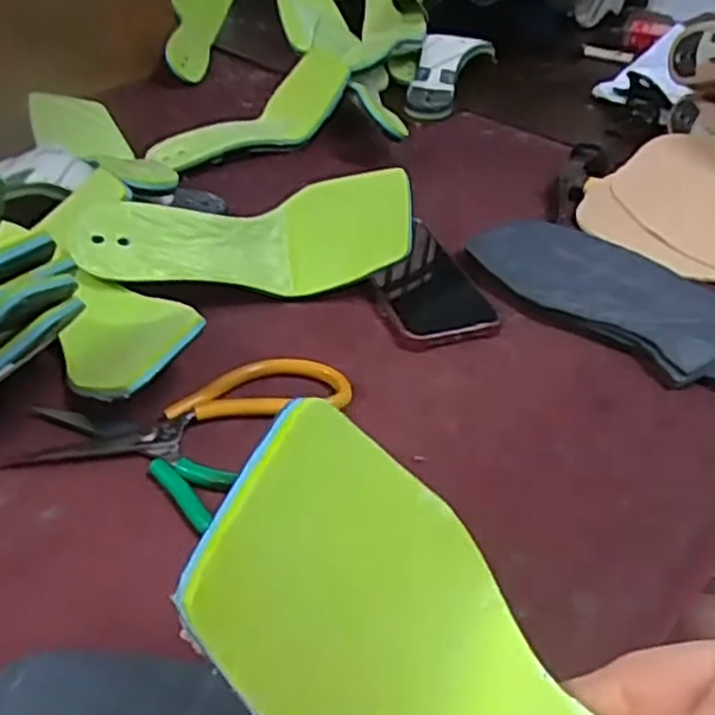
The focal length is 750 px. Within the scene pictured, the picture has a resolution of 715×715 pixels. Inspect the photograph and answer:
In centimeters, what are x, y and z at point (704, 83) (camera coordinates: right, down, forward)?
(33.1, -26.1, 71.1)

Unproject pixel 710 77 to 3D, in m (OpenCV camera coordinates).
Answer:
(0.328, -0.260, 0.693)

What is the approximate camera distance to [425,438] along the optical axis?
0.437 metres

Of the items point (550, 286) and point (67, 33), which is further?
point (67, 33)

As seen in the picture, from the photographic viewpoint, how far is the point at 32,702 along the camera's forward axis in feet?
1.016

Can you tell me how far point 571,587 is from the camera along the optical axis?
1.207ft

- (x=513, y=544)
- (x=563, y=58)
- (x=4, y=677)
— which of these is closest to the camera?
(x=4, y=677)

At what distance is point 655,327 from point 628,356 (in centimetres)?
3.1

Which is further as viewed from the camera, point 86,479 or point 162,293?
point 162,293

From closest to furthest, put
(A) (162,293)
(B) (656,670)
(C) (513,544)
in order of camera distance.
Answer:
(B) (656,670), (C) (513,544), (A) (162,293)

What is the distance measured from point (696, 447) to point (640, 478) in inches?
1.97

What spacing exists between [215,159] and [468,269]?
0.925 ft

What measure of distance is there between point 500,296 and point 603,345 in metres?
0.081

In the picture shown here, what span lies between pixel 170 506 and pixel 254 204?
37.5cm

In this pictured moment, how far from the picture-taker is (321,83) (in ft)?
2.448

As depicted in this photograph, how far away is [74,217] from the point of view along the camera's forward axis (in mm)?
490

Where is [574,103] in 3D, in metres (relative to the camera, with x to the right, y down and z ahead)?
(0.252, -0.295, 0.868)

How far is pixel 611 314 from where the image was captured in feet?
1.722

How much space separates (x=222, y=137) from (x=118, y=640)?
50.8 centimetres

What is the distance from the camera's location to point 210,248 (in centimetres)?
50.7

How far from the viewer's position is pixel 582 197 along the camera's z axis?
26.50 inches

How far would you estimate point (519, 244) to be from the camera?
57.0 centimetres

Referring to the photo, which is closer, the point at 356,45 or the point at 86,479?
the point at 86,479
